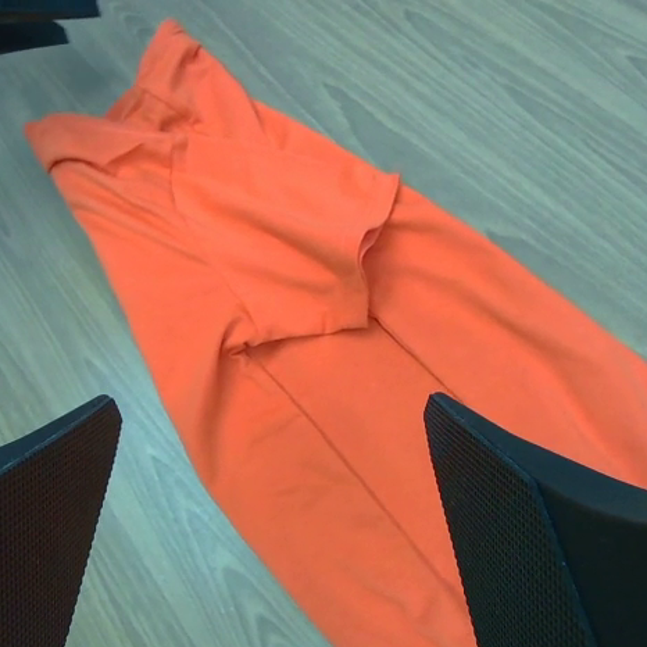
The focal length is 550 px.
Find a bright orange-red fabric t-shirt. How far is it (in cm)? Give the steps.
Location: (303, 297)
Edges: (196, 466), (477, 233)
Apparent size = √((477 - 196)² + (466 - 233)²) = 365 px
Physical size ≈ 24.8 cm
Distance = focal length · physical size / apparent size = 550 · 24.8 / 365 = 37.4 cm
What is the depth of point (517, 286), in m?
0.360
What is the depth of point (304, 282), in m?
0.381
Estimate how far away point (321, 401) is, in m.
0.368
